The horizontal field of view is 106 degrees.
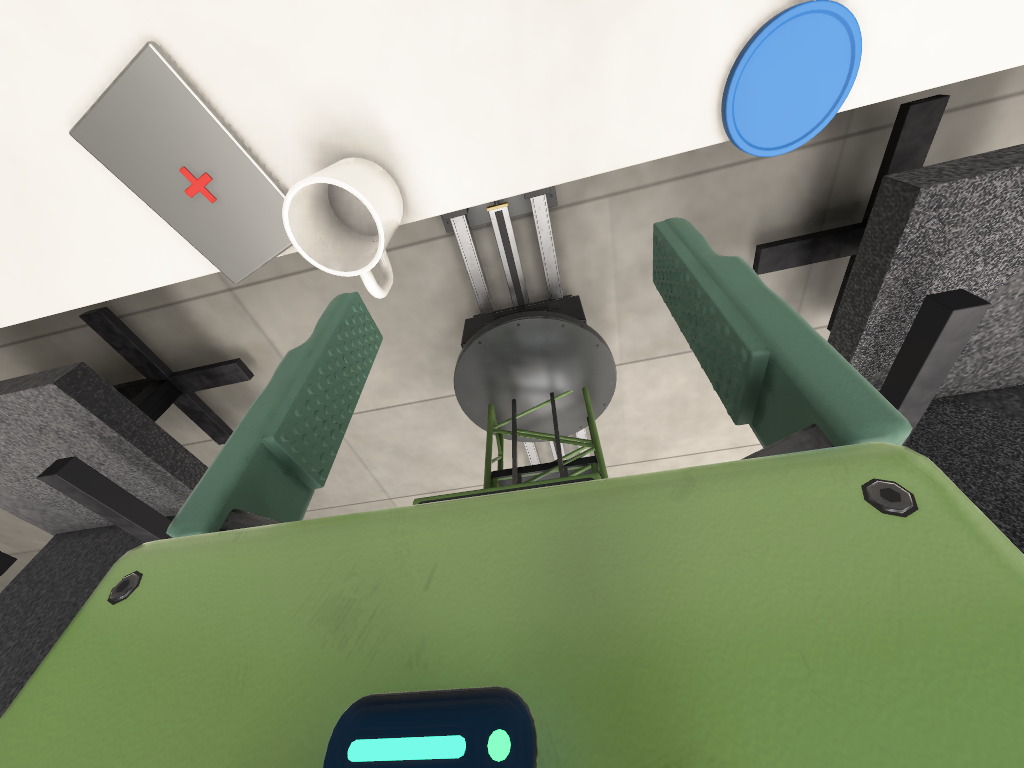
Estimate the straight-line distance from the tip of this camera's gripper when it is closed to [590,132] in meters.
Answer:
0.274

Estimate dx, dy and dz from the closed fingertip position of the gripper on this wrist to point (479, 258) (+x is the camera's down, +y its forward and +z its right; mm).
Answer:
(-342, 1030, -95)

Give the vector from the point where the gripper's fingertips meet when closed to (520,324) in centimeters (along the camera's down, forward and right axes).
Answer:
(-12.3, 89.5, 2.5)

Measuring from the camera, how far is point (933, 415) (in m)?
0.858

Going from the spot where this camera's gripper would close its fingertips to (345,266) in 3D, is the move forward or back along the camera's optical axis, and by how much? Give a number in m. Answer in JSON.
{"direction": "forward", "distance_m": 0.191}

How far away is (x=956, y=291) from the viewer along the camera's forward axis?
0.601 m

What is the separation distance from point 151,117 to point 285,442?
404 millimetres

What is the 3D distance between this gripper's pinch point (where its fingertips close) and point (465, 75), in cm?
27.1

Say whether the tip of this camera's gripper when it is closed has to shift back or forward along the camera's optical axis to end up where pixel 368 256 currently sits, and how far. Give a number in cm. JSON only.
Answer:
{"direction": "forward", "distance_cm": 20.2}

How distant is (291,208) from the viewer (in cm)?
29.9

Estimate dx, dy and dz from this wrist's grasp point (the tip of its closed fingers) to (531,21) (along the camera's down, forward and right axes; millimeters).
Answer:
(-234, 148, 17)

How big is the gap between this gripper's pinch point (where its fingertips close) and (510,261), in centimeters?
107.5

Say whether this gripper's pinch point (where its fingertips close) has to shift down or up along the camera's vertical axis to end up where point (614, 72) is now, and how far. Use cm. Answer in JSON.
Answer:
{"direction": "up", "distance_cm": 21.2}

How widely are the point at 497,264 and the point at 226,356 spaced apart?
1.054 m

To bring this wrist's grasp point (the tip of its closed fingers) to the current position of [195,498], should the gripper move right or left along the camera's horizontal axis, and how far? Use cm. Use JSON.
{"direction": "left", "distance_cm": 6.3}

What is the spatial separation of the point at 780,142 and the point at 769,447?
1.295 ft

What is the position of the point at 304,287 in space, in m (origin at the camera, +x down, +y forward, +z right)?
(-0.309, 1.247, -0.664)

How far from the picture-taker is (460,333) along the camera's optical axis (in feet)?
4.463

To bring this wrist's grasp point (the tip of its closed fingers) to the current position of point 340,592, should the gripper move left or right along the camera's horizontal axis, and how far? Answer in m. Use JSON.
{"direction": "left", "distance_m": 0.017}

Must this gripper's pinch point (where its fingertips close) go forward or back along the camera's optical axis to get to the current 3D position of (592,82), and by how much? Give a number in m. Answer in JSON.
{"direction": "forward", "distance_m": 0.171}
